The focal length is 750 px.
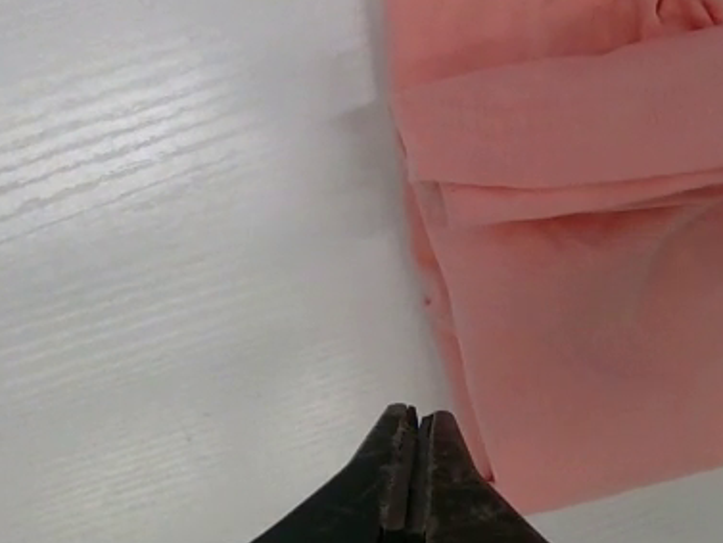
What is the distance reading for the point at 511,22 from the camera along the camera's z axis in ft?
0.762

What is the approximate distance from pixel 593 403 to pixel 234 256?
130 millimetres

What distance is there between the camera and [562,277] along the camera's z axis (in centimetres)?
23.0

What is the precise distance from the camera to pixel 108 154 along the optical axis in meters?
0.246

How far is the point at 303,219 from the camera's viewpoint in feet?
0.834

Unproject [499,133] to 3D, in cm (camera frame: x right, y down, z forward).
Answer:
(3.9, -3.8, 21.1)

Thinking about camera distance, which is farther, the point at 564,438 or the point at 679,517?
the point at 679,517

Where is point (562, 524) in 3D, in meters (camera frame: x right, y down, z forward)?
(0.080, 0.101, 0.284)

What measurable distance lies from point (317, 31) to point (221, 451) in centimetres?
14.4

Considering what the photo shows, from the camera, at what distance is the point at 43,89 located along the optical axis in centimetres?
24.2

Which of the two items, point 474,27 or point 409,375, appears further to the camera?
point 409,375

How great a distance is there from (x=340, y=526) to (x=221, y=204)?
0.178 metres

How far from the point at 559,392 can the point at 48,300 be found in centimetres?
16.8

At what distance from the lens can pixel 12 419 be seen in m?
0.259

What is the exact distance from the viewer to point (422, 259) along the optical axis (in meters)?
0.250

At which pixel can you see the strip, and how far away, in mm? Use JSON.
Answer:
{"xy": [679, 118], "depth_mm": 207}

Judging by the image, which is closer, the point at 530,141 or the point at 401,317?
the point at 530,141

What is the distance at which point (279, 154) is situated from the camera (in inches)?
9.83
